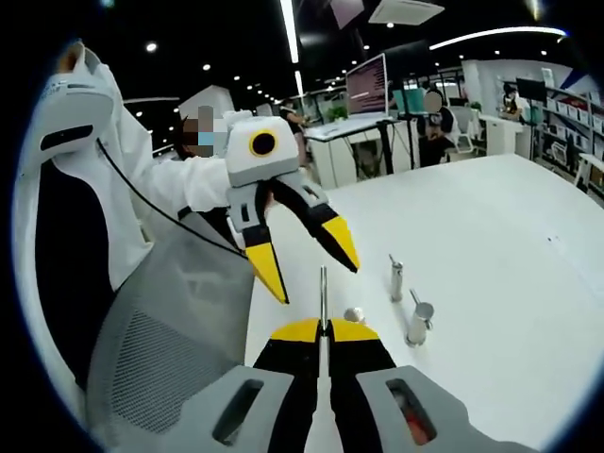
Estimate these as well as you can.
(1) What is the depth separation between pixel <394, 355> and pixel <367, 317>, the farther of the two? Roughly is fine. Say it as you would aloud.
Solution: two inches
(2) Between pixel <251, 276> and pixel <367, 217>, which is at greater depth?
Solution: pixel <367, 217>
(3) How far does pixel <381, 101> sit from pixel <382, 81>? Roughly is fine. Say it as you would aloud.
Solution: three inches
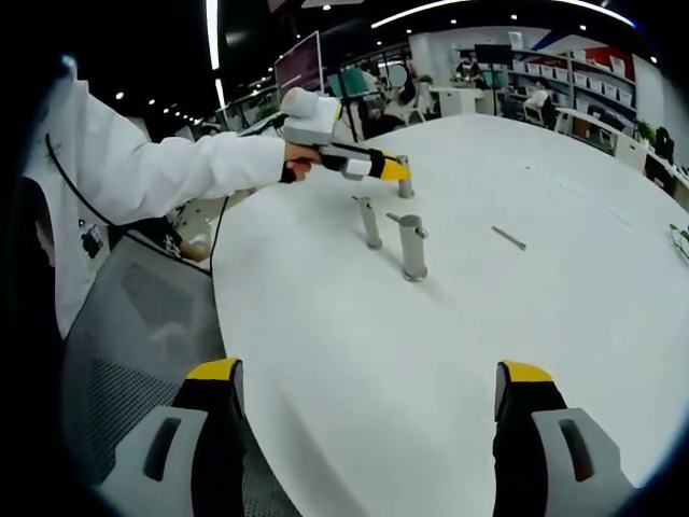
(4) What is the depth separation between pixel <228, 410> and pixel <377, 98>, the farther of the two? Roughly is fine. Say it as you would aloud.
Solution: eighty-five inches
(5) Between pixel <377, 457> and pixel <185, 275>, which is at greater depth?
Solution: pixel <185, 275>
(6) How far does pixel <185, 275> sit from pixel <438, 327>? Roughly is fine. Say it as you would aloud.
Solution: thirteen inches
